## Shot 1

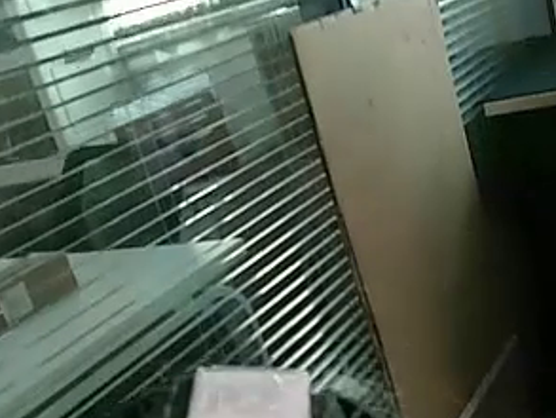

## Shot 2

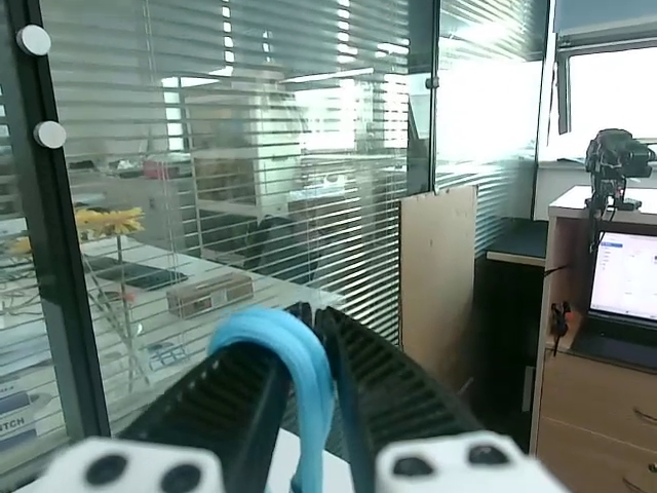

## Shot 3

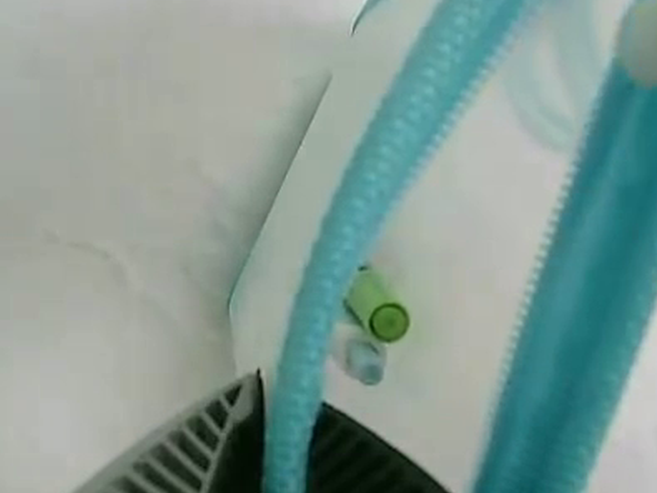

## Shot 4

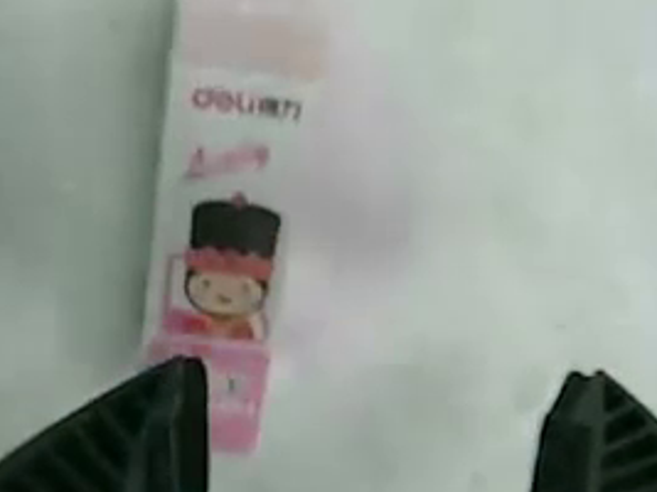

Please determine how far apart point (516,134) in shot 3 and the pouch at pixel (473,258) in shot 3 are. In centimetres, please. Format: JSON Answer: {"estimate_cm": 5}
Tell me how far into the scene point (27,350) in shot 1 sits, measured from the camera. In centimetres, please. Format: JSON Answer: {"estimate_cm": 88}
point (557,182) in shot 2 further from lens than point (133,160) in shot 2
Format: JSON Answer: {"estimate": true}
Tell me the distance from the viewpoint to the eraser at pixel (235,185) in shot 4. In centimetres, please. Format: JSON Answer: {"estimate_cm": 14}
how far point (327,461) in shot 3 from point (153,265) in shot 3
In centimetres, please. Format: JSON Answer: {"estimate_cm": 20}
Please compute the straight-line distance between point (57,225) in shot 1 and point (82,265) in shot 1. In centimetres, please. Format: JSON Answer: {"estimate_cm": 5}
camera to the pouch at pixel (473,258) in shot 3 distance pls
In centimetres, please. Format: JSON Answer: {"estimate_cm": 30}
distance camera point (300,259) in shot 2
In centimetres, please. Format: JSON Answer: {"estimate_cm": 101}
